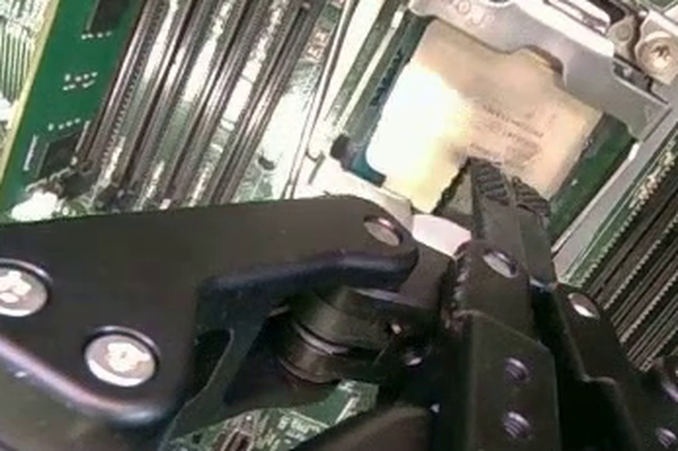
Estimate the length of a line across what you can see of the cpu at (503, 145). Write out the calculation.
Physical span: about 4.3 cm
Edge pixels: (396, 86), (564, 178)
Span in the image = sqrt((564 - 396)^2 + (178 - 86)^2) = 192 px
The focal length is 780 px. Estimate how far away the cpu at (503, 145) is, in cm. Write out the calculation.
Depth = focal length * physical span / span in the image = 780 * 4.3 / 192 = 17.5 cm
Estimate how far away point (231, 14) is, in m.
0.165
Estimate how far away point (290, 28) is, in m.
0.167
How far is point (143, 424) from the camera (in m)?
0.065
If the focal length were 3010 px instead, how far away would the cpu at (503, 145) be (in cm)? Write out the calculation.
Depth = focal length * physical span / span in the image = 3010 * 4.3 / 192 = 67.4 cm
